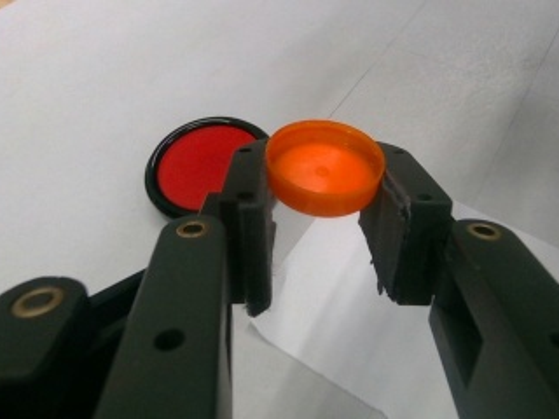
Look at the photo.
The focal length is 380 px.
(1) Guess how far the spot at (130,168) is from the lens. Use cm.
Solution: 21.6 cm
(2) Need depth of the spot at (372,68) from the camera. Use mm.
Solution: 248 mm
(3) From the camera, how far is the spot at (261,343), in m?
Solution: 0.158 m
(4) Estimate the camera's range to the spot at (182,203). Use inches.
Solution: 7.3 in
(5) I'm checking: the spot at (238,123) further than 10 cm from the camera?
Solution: yes
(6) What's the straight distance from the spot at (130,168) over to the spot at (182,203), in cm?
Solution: 5.3 cm
